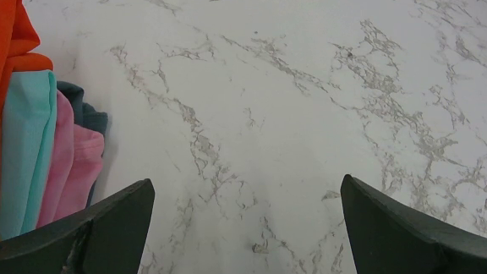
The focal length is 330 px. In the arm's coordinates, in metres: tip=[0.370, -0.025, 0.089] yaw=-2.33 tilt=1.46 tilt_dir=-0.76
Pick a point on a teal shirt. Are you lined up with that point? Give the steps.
Teal shirt: pixel (30, 110)
Where the gripper would land if lowered straight down: (246, 239)
Gap right in the picture ≈ -0.117 m
Gap up in the picture ≈ 0.046 m
Picture right, in the arm's axes = (cos(yaw), sin(yaw)) = (cos(-2.33), sin(-2.33)) = (-0.688, -0.725)
Picture up, in the arm's axes = (-sin(yaw), cos(yaw)) = (0.725, -0.688)
Move = gap right × picture right + gap up × picture up = -0.117 × (-0.688, -0.725) + 0.046 × (0.725, -0.688) = (0.114, 0.053) m
Target = tip + move = (0.370, -0.025) + (0.114, 0.053) = (0.484, 0.028) m
Distance to move = √(0.114² + 0.053²) = 0.126 m
Lined up (within 0.02 m)? 0.126 ≥ 0.02, so no
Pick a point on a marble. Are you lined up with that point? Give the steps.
Marble: pixel (259, 72)
Where the gripper would land if lowered straight down: (246, 239)
Gap right in the picture ≈ 0.010 m
Gap up in the picture ≈ 0.143 m
Picture right, in the arm's axes = (cos(yaw), sin(yaw)) = (cos(-2.33), sin(-2.33)) = (-0.688, -0.725)
Picture up, in the arm's axes = (-sin(yaw), cos(yaw)) = (0.725, -0.688)
Move = gap right × picture right + gap up × picture up = 0.010 × (-0.688, -0.725) + 0.143 × (0.725, -0.688) = (0.097, -0.106) m
Target = tip + move = (0.370, -0.025) + (0.097, -0.106) = (0.467, -0.131) m
Distance to move = √(0.097² + (-0.106)²) = 0.144 m
Lined up (within 0.02 m)? 0.144 ≥ 0.02, so no
